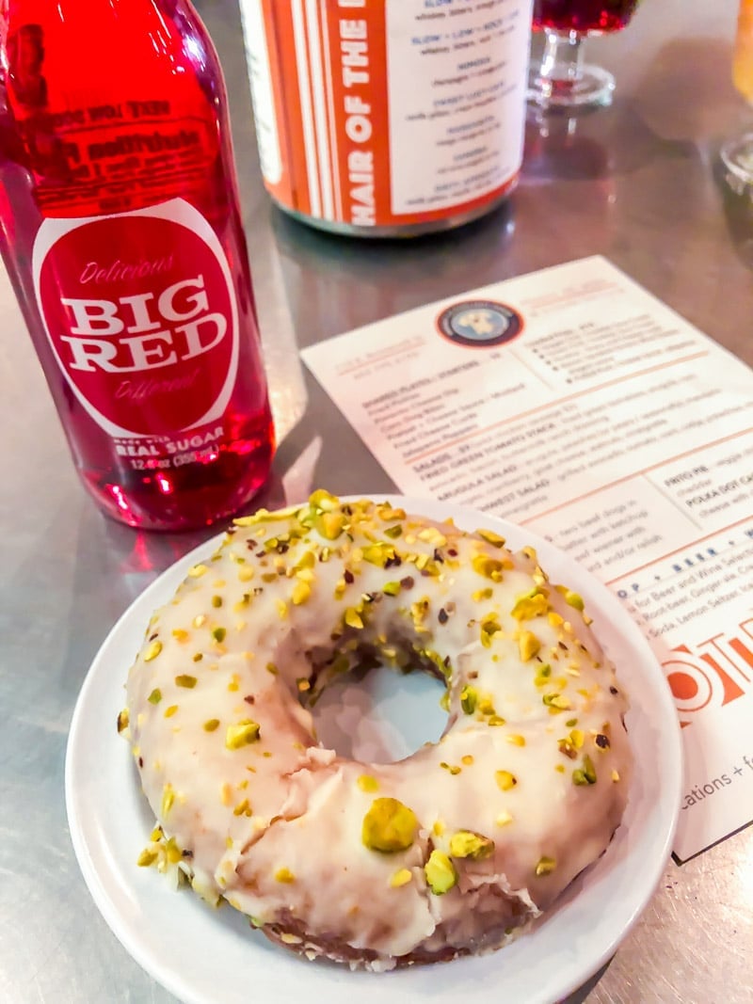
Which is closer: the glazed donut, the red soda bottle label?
the glazed donut
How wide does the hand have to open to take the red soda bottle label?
0.056 meters
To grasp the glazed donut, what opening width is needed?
0.106 meters
